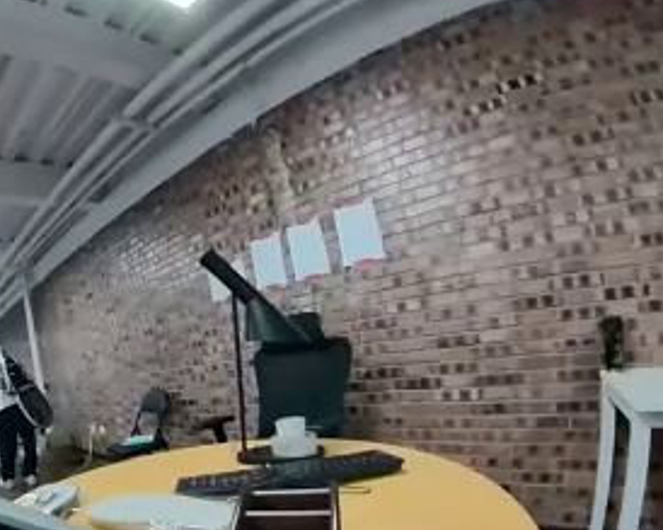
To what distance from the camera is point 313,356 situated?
1650 mm

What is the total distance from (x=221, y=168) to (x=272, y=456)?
2.075 meters

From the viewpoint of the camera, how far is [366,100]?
206.0 centimetres

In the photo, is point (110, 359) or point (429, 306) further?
point (110, 359)

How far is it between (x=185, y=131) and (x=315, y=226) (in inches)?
51.27

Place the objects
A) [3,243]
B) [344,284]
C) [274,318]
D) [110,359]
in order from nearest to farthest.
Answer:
[274,318] < [344,284] < [110,359] < [3,243]

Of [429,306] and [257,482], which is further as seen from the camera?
[429,306]

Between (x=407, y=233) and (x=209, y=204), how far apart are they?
1317 millimetres

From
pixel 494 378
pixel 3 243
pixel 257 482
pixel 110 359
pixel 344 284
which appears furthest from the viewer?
pixel 3 243

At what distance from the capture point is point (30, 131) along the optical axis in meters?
2.288

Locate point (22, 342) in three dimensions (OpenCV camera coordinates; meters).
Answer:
(-4.073, 0.820, 3.682)

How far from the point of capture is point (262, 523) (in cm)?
30.0

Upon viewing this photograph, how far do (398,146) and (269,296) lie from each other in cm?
106.2

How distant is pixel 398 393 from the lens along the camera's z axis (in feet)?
6.051

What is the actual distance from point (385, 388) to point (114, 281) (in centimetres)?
246.9

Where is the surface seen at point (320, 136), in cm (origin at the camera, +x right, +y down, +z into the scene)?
(-3.6, -70.7, 215.9)

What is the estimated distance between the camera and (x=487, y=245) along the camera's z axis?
1757 millimetres

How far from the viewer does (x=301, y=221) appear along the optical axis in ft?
7.116

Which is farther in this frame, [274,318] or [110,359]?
[110,359]

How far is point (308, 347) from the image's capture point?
1.671 m

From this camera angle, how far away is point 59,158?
9.001ft

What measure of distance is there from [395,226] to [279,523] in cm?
173.7

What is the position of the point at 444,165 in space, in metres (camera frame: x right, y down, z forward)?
(0.529, -0.464, 1.870)
